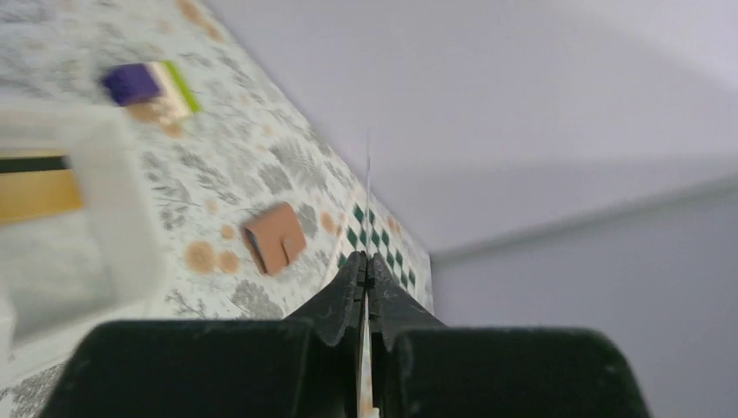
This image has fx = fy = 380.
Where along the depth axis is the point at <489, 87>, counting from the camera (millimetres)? Approximately 654 mm
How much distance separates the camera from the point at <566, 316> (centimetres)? Approximately 88.6 cm
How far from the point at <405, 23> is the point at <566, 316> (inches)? Approximately 29.5 in
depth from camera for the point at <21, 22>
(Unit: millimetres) Approximately 332 mm
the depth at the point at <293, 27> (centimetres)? Approximately 58.4 cm
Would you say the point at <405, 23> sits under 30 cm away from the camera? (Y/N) N
